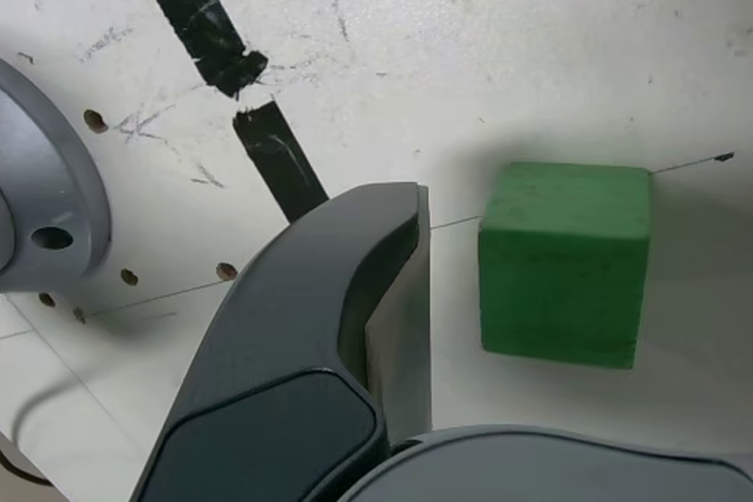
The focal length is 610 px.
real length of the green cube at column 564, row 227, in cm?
Roughly 5.2cm.
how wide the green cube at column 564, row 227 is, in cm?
Approximately 3.6cm.
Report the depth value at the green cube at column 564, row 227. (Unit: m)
0.133m or so.
